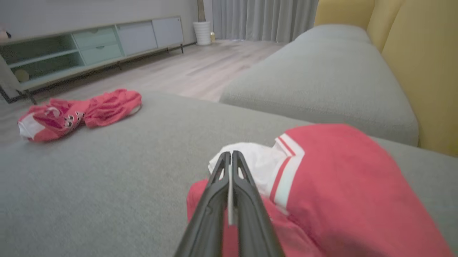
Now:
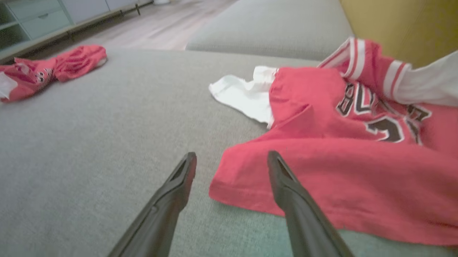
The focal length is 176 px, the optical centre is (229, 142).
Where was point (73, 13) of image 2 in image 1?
[126, 47]
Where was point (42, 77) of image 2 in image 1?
[71, 121]
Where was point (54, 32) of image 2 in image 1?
[106, 61]
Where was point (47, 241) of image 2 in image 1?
out of view
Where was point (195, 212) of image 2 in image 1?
out of view
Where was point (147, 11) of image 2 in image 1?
[190, 50]
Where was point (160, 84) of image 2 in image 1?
[188, 153]
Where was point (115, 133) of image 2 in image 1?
[123, 223]
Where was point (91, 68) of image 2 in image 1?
[122, 116]
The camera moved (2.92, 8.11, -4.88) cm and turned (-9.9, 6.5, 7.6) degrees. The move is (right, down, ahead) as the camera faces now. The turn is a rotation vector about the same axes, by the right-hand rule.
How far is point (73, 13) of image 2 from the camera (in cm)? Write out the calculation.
Match in image 1: (126, 47)
Lens distortion: too large to triangulate
Estimated depth ≈ 166.8 cm
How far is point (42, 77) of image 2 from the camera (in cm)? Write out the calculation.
Match in image 1: (71, 121)
Lens distortion: too large to triangulate
Estimated depth ≈ 33.6 cm
